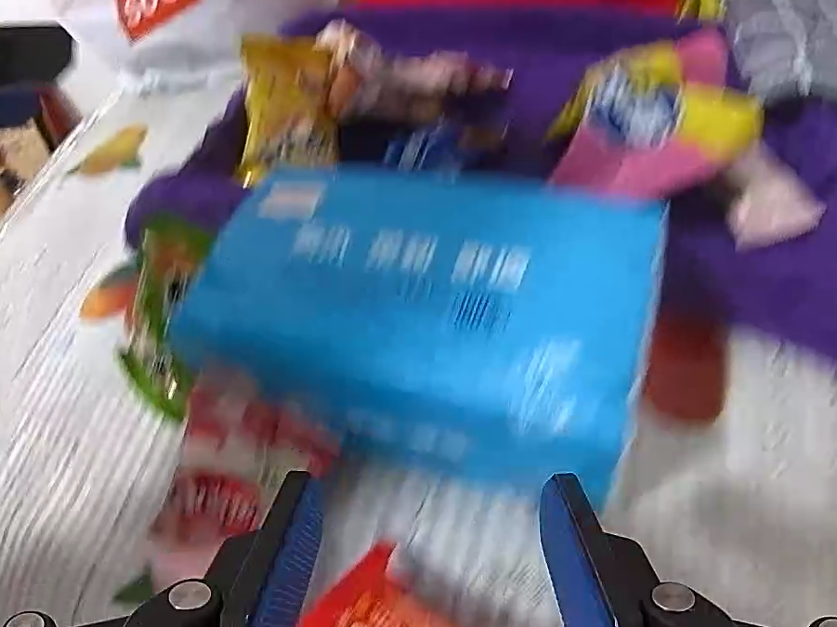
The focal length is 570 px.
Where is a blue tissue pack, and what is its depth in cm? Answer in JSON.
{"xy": [468, 326], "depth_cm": 15.5}
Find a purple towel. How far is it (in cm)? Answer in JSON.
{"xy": [815, 293], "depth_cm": 17.4}
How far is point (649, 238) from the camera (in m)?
0.16
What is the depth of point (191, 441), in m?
0.19
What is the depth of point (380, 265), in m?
0.17
